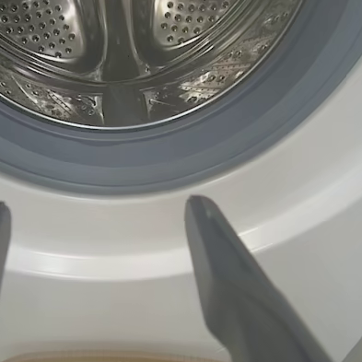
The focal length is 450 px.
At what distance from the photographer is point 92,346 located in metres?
0.440

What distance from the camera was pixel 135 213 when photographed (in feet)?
1.224

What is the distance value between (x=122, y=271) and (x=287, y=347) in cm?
33.0

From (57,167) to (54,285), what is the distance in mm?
110

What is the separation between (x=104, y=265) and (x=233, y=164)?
0.139m

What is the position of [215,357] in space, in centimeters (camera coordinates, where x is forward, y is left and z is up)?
(46.7, -3.3, -17.5)

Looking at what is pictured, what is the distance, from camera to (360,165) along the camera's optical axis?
1.215 feet

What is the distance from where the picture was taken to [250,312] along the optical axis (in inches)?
3.07

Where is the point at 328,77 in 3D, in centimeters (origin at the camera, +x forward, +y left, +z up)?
(32.3, -9.9, 7.0)

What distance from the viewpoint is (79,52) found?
0.633 metres

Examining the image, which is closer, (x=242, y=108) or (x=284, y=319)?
(x=284, y=319)

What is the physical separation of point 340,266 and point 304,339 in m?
0.377

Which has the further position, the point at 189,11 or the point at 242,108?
the point at 189,11

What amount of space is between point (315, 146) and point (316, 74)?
0.202ft

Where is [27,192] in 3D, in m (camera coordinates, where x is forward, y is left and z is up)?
(0.341, 0.118, -0.010)

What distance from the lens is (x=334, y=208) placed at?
14.99 inches

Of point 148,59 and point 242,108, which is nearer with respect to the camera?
point 242,108

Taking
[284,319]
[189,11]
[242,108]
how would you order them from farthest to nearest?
[189,11] → [242,108] → [284,319]

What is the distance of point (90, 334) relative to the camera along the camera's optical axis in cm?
42.7

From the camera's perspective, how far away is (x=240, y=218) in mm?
392

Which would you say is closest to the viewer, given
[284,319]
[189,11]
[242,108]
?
[284,319]

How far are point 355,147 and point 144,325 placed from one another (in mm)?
241

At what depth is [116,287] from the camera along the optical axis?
15.49 inches
